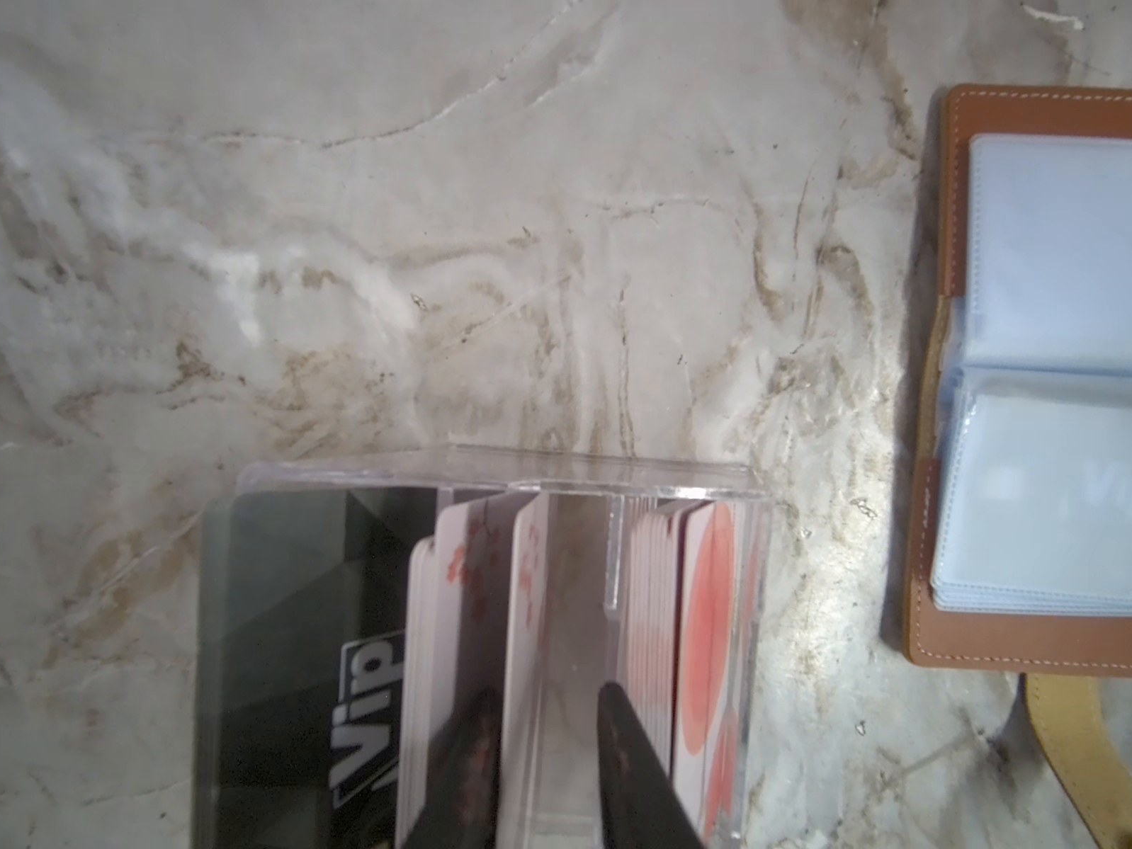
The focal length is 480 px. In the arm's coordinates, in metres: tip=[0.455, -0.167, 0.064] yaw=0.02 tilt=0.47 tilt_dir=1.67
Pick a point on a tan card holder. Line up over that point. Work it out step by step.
Tan card holder: at (1084, 369)
Spot straight below the gripper: (551, 623)
Error right in the image ~ 0.149 m
Error up in the image ~ 0.071 m
Image right, in the arm's axes = (cos(yaw), sin(yaw)) = (cos(0.02), sin(0.02)) = (1.000, 0.020)
Image up, in the arm's axes = (-sin(yaw), cos(yaw)) = (-0.020, 1.000)
Move = error right * image right + error up * image up = 0.149 * (1.000, 0.020) + 0.071 * (-0.020, 1.000) = (0.148, 0.074) m
New position = tip + move = (0.455, -0.167) + (0.148, 0.074) = (0.603, -0.093) m
Length of the move = sqrt(0.148**2 + 0.074**2) = 0.165 m
Lined up before moving (within 0.02 m)? 0.165 >= 0.02, so no
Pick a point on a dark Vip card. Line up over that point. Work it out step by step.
Dark Vip card: at (290, 624)
Spot straight below the gripper: (551, 623)
Error right in the image ~ -0.044 m
Error up in the image ~ 0.022 m
Image right, in the arm's axes = (cos(yaw), sin(yaw)) = (cos(0.02), sin(0.02)) = (1.000, 0.020)
Image up, in the arm's axes = (-sin(yaw), cos(yaw)) = (-0.020, 1.000)
Move = error right * image right + error up * image up = -0.044 * (1.000, 0.020) + 0.022 * (-0.020, 1.000) = (-0.044, 0.021) m
New position = tip + move = (0.455, -0.167) + (-0.044, 0.021) = (0.411, -0.146) m
Length of the move = sqrt((-0.044)**2 + 0.021**2) = 0.049 m
Lined up before moving (within 0.02 m)? 0.049 >= 0.02, so no
